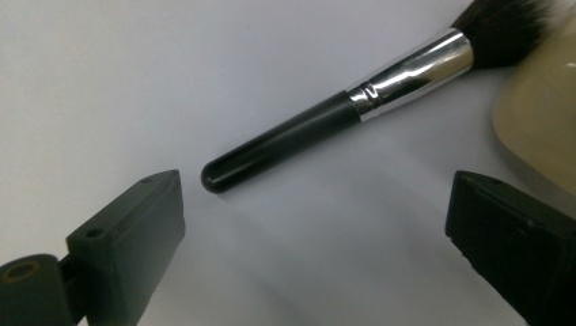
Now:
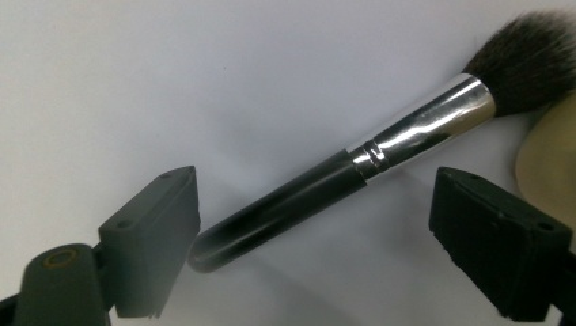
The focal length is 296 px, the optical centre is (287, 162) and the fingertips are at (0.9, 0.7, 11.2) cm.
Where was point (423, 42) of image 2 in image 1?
[419, 9]
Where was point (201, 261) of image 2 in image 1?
[212, 182]
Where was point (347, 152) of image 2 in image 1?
[346, 91]
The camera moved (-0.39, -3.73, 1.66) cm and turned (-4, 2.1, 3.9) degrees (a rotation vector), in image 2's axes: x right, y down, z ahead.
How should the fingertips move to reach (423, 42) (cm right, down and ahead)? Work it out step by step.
Same point in image 1: (419, 9)
Lens distortion: small
Without the rotation = (419, 9) rotated by (4, -2.1, -3.9) degrees = (400, -24)
Disparity in y = -24 - 42 = -66 px
Pixels from centre = -24 - 162 = -186 px
Depth = (focal length × move down - pixels from centre × move ahead) / disparity = (296 × (-3.73) - (-186) × 1.66) / (-66) = (-1104.08 - (-308.76)) / (-66) = -795.32 / (-66) = 12.1 cm
Right of the camera = (x - centre x) × depth / focal length = (423 - 287) × 12.1 / 296 = 5.6 cm
Down from the camera = (y - centre y) × depth / focal length = (42 - 162) × 12.1 / 296 = -4.9 cm
Offset = (right, down, depth) - fingertips = (5.6, -4.9, 12.1) - (0.9, 0.7, 11.2) = (4.7, -5.6, 0.9) cm
Between the fingers? no
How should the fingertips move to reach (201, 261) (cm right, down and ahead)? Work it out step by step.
Same point in image 1: (212, 182)
Lens distortion: small
Without the rotation = (212, 182) rotated by (4, -2.1, -3.9) degrees = (201, 167)
Disparity in y = 167 - 261 = -94 px
Pixels from centre = 167 - 162 = 5 px
Depth = (focal length × move down - pixels from centre × move ahead) / disparity = (296 × (-3.73) - 5 × 1.66) / (-94) = (-1104.08 - 8.3) / (-94) = -1112.38 / (-94) = 11.8 cm
Right of the camera = (x - centre x) × depth / focal length = (201 - 287) × 11.8 / 296 = -3.4 cm
Down from the camera = (y - centre y) × depth / focal length = (261 - 162) × 11.8 / 296 = 3.9 cm
Offset = (right, down, depth) - fingertips = (-3.4, 3.9, 11.8) - (0.9, 0.7, 11.2) = (-4.3, 3.2, 0.6) cm
Between the fingers? no
